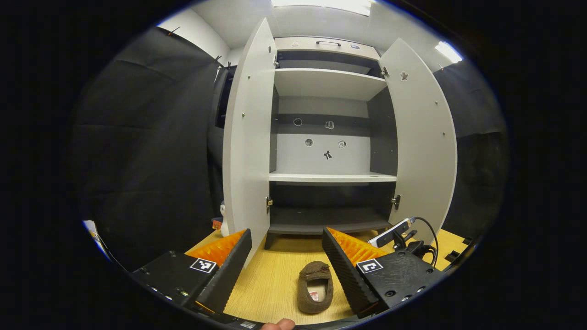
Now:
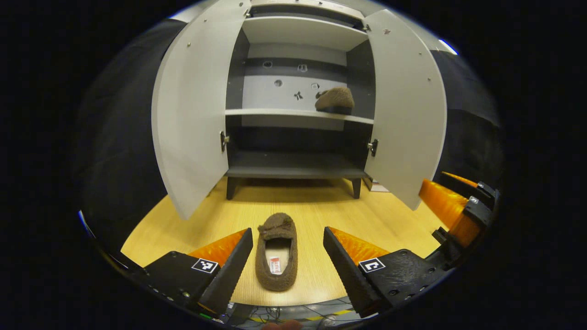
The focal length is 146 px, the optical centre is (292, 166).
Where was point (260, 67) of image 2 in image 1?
[291, 124]
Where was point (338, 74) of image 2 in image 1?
[362, 128]
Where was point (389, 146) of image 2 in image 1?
[409, 200]
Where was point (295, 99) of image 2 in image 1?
[325, 159]
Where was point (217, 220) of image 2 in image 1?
[257, 268]
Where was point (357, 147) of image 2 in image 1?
[383, 201]
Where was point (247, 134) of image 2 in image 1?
[282, 192]
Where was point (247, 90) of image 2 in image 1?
[280, 150]
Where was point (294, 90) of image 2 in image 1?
[323, 149]
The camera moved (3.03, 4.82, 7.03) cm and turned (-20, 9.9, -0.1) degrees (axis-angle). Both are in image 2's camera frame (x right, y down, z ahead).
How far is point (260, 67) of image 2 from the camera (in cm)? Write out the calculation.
Same point in image 1: (291, 124)
Lens distortion: too large to triangulate
Estimated depth ~ 52.9 cm
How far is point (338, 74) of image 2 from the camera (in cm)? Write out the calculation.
Same point in image 1: (362, 128)
Lens distortion: too large to triangulate
Estimated depth ~ 56.8 cm
